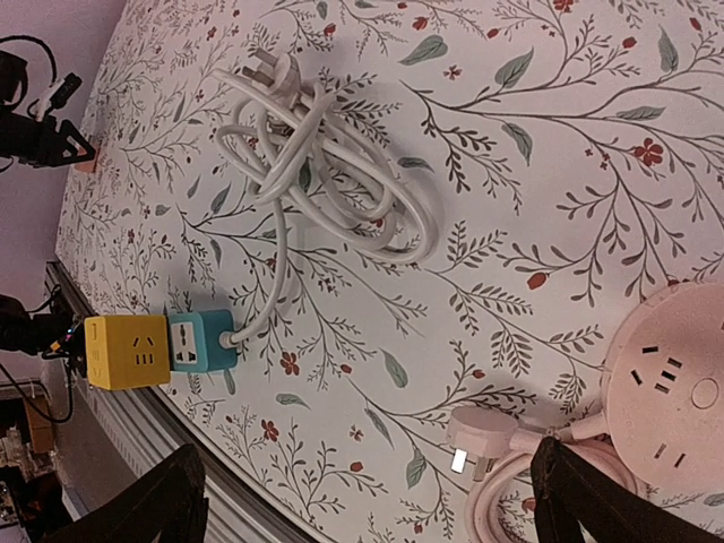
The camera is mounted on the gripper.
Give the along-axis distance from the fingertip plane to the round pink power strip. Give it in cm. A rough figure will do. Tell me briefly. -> 4 centimeters forward.
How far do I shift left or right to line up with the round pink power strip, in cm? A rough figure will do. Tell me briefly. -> I'd say 13 centimeters right.
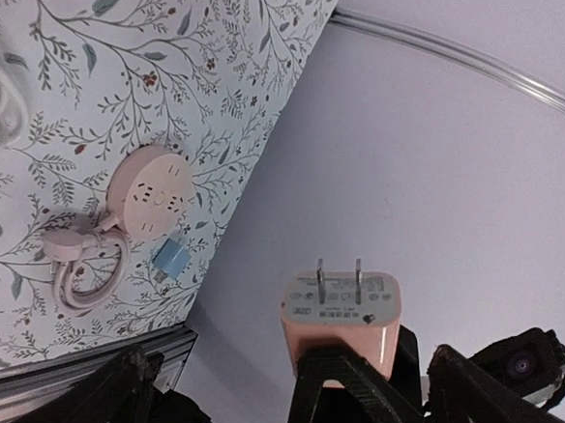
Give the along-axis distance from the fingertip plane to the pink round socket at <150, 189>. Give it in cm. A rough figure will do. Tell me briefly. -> 22 centimeters forward.
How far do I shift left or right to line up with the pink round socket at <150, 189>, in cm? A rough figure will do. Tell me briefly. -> I'd say 14 centimeters left.
